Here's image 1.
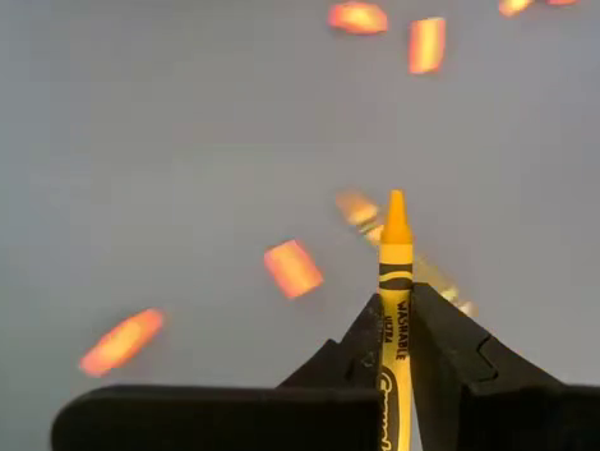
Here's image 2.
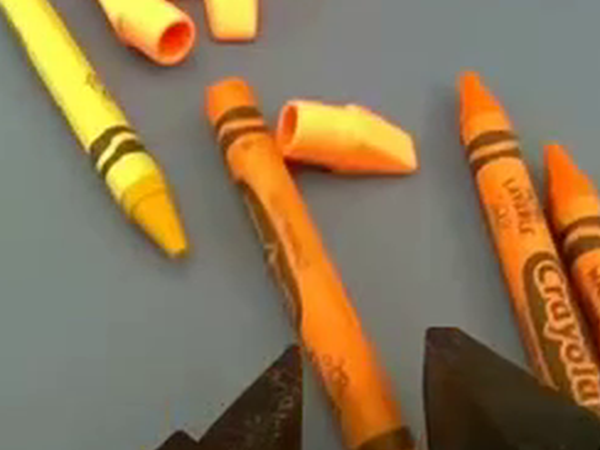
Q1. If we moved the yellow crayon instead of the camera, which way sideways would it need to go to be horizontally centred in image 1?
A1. Left

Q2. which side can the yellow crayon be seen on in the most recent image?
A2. Left

